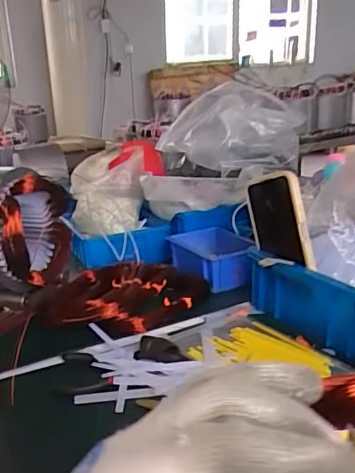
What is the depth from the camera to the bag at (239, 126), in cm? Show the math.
Edge pixels: (167, 129), (296, 169)
Actual size across the line of sight ~ 22.9 cm
Size in pixels = sqrt((296 - 167)**2 + (169 - 129)**2) = 135 px
Focal length ~ 530 px
Distance = focal length * actual size / size in pixels = 530 * 22.9 / 135 = 89.9 cm
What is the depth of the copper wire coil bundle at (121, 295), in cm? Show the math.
Edge pixels: (34, 314), (207, 281)
Actual size across the line of sight ~ 23.6 cm
Size in pixels = sqrt((207 - 34)**2 + (314 - 281)**2) = 176 px
Distance = focal length * actual size / size in pixels = 530 * 23.6 / 176 = 71.1 cm
